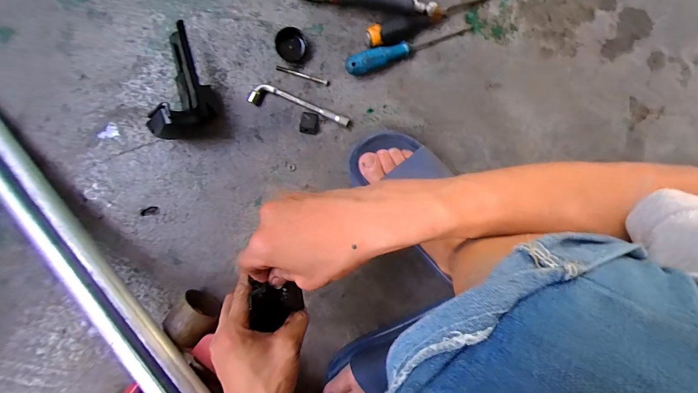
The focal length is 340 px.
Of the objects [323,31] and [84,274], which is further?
[323,31]

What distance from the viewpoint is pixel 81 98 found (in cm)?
48.2

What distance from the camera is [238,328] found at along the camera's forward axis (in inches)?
12.30

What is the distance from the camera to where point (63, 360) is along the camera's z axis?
1.554ft

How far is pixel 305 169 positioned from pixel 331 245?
0.276 metres

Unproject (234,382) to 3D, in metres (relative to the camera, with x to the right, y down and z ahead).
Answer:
(-0.103, 0.168, 0.308)

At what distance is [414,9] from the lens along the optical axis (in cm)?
46.4

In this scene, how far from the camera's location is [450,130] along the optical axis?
0.526 m

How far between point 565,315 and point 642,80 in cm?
62.0

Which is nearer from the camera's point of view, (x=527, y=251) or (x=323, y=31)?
(x=527, y=251)

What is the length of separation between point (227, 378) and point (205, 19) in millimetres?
452

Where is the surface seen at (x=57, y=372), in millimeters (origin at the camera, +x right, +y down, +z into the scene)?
(-408, 246, 477)

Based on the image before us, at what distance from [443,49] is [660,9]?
355mm

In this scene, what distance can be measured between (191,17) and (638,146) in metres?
0.703

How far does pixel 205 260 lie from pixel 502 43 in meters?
0.546

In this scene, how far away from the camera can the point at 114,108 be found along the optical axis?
0.474 meters

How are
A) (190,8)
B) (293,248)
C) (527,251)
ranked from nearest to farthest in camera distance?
(527,251) < (293,248) < (190,8)

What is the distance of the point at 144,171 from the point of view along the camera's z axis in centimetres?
47.3

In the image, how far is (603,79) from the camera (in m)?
0.534

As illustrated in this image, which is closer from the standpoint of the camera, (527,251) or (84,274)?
(527,251)

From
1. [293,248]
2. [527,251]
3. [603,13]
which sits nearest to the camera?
[527,251]

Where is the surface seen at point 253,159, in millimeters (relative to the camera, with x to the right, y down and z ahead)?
(-140, -53, 498)

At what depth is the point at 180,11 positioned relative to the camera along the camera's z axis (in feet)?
1.542
